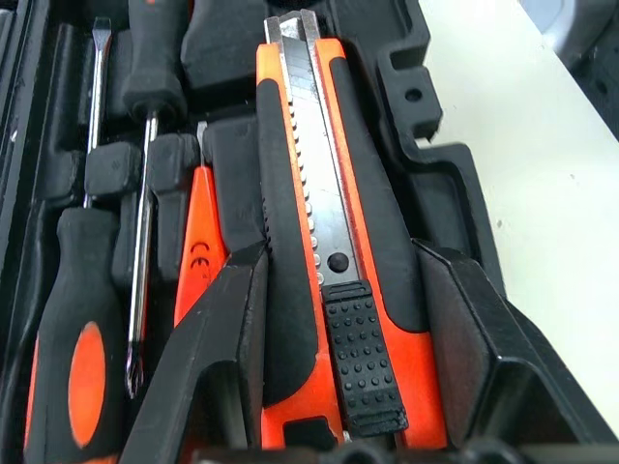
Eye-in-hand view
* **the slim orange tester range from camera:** 112 millimeters
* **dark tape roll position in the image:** no dark tape roll in this image
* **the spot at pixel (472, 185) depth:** 95 millimeters
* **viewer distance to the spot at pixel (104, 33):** 161 millimeters
